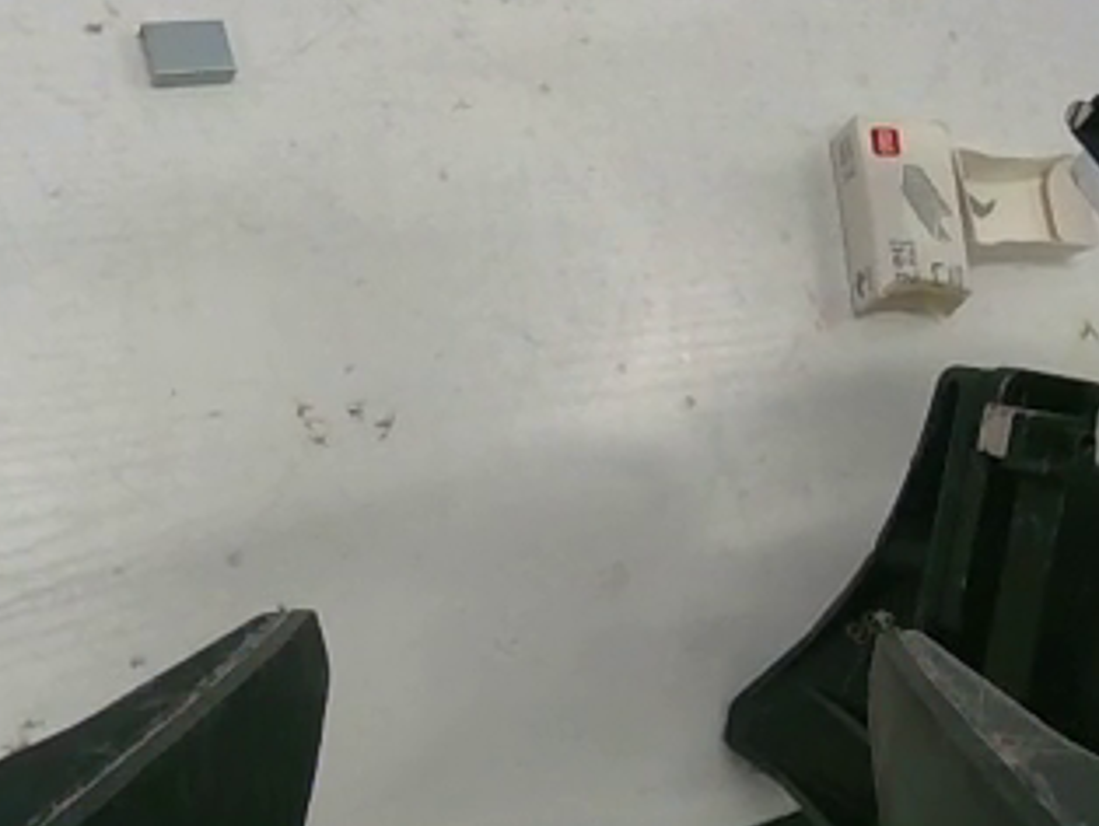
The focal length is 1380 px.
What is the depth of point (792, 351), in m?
0.37
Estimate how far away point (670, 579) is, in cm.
34.1
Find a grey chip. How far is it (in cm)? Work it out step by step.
Location: (190, 50)
Edge pixels: (145, 54), (232, 54)
Apparent size = 232 − 145 = 87 px
Actual size ≈ 1.9 cm
Depth = focal length × actual size ÷ apparent size = 1380 × 1.9 ÷ 87 = 30.1 cm
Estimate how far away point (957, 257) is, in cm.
38.1
